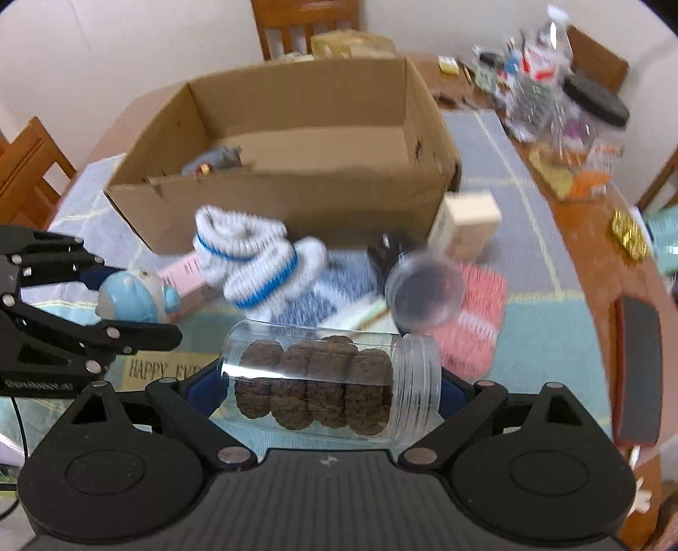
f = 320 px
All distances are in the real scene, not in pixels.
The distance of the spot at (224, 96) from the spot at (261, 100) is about 5.1 cm.
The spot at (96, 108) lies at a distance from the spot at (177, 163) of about 137.9 cm.
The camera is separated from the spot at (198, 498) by 4.2 cm.
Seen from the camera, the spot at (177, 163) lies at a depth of 33.0 cm.
